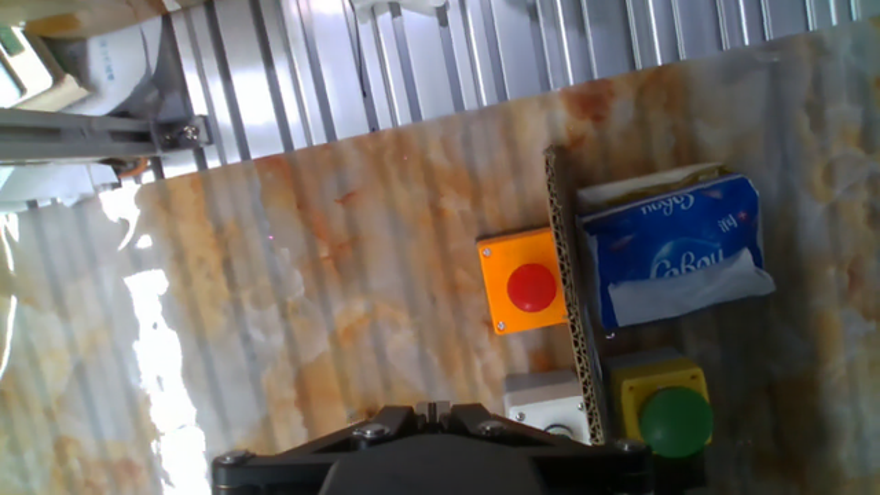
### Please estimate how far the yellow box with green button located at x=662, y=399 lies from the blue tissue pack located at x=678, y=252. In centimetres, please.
12.3 centimetres

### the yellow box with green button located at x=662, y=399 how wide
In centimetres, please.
7.5 centimetres

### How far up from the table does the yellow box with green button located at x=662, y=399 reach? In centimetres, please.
9.2 centimetres

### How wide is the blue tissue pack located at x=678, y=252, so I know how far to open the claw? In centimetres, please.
13.7 centimetres

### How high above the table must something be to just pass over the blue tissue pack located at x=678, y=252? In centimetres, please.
8.9 centimetres

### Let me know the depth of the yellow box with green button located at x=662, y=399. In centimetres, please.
51.4 centimetres

